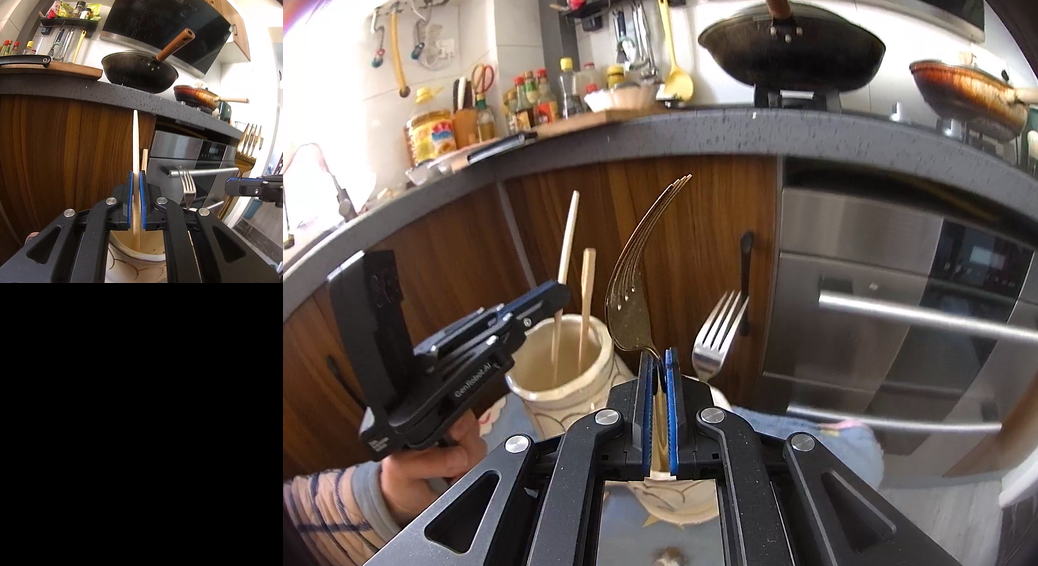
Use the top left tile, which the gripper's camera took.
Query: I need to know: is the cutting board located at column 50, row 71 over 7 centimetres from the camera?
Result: yep
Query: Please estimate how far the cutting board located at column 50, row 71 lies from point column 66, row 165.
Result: 21.5 centimetres
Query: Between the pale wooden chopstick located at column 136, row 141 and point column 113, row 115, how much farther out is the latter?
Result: 14.7 centimetres
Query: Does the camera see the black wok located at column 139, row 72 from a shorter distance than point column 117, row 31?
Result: yep
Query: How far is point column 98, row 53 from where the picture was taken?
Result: 70.0 centimetres
